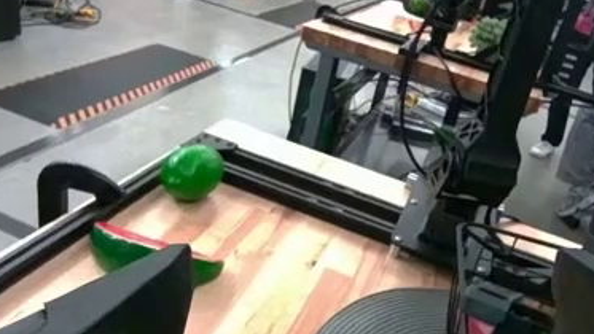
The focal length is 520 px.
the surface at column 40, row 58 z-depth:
3.27 metres
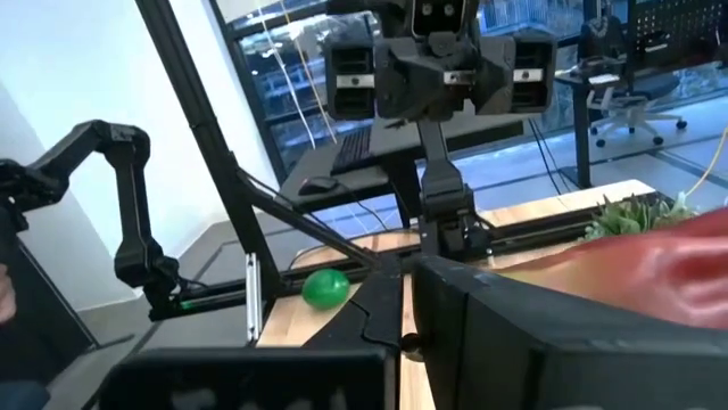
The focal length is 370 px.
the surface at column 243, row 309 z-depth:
0.72 metres
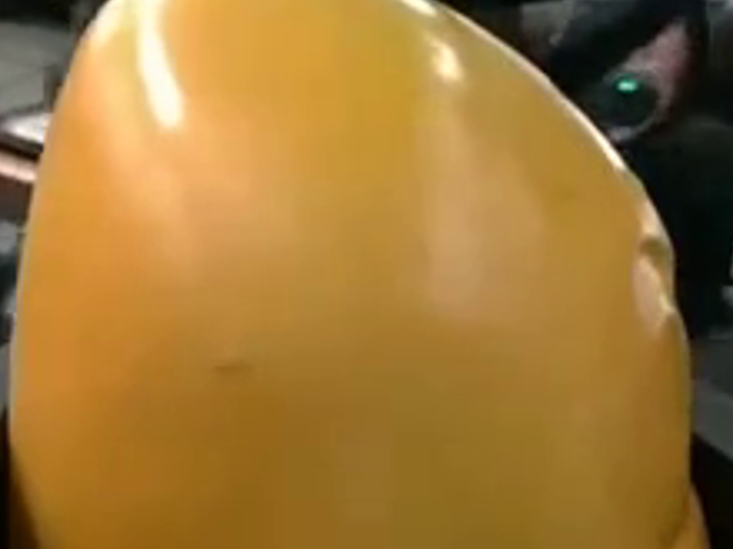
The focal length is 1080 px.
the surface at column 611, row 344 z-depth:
0.08 metres
